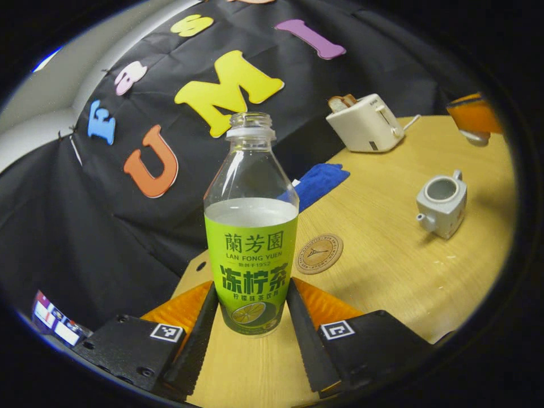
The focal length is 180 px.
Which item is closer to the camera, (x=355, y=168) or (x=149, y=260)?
(x=355, y=168)

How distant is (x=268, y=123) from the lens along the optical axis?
0.100 m

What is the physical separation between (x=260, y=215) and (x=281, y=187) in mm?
22

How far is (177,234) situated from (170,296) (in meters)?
0.354

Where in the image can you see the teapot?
(442, 204)

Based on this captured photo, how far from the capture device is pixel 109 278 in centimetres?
46.0

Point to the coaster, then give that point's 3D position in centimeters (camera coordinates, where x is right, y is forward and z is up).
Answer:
[319,253], at (8.6, 29.6, -9.6)

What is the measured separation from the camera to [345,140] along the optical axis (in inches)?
21.07

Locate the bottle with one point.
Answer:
(251, 226)

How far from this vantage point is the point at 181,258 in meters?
0.738

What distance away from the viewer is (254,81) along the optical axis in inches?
19.22

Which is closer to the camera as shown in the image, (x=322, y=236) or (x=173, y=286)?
(x=322, y=236)

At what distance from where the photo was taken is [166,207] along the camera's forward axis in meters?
0.642

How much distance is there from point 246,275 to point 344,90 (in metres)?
0.724

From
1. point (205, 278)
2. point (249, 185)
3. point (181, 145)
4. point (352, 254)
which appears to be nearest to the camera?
point (249, 185)

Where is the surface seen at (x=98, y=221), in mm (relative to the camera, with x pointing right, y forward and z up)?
(-802, 537, -93)

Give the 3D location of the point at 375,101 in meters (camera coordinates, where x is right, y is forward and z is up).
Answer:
(0.292, 0.349, 0.310)

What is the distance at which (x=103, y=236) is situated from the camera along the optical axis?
53.2cm

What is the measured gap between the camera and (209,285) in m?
0.121

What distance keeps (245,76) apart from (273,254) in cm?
67.3
